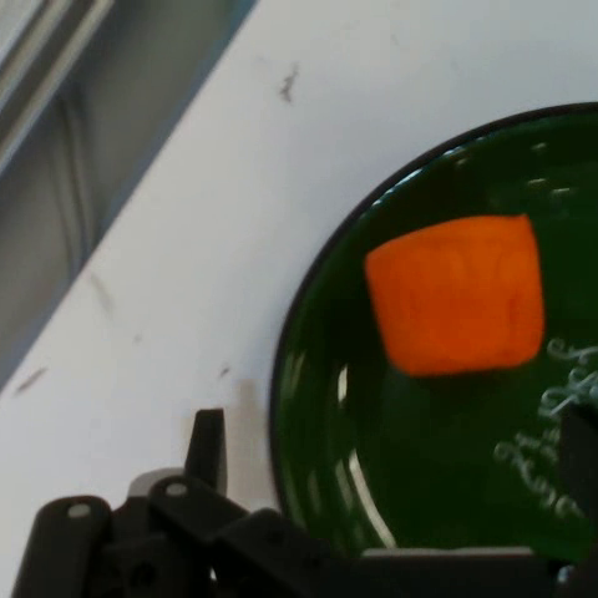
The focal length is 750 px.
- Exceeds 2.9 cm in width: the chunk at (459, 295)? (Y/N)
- Y
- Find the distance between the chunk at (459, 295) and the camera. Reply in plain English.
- The chunk at (459, 295) has a depth from the camera of 249 mm.
